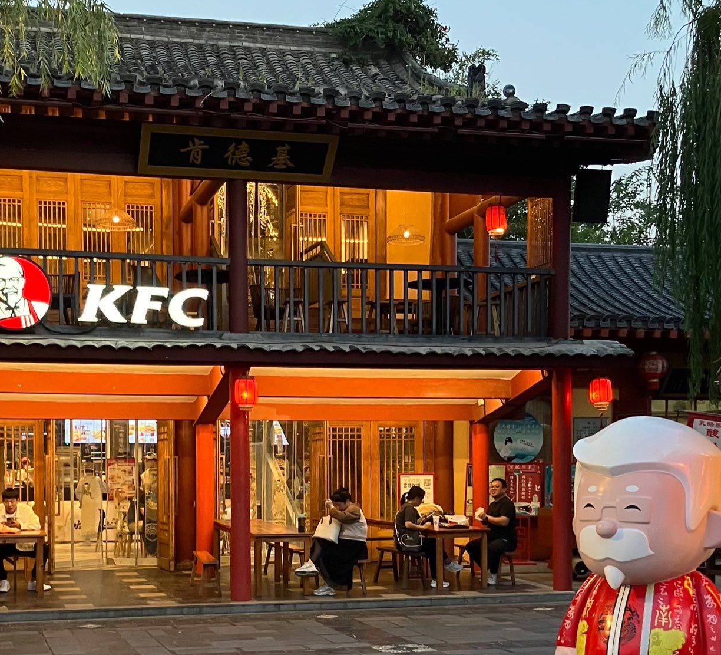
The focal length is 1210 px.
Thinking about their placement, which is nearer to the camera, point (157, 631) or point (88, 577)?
point (157, 631)

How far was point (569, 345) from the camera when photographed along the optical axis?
13973 millimetres

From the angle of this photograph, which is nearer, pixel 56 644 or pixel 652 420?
pixel 652 420

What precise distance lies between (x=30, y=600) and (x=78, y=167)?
4.77 m

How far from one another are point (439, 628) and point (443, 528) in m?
2.43

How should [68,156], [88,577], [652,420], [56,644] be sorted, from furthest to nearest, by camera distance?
[88,577], [68,156], [56,644], [652,420]

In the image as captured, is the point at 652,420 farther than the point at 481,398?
No

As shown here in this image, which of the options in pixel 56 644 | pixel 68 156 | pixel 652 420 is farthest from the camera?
pixel 68 156

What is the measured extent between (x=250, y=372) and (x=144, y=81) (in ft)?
11.6

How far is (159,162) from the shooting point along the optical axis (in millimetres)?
12823

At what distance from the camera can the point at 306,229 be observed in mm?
16860

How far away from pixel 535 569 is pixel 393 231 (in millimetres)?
5089

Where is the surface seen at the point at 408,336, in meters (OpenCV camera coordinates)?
(0.54, 0.11, 13.67)

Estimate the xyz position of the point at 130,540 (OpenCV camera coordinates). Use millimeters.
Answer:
(-3378, 3123, 17491)

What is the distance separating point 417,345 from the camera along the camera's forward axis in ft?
44.2

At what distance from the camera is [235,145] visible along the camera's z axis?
12938 millimetres

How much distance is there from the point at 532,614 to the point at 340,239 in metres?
6.27

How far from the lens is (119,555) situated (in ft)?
57.6

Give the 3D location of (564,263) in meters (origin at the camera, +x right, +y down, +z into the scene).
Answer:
(2.38, -0.74, 14.31)

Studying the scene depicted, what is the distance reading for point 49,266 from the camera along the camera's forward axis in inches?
609

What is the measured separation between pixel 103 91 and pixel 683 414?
1134cm

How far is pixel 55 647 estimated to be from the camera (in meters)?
10.6

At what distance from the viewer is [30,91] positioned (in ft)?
38.6
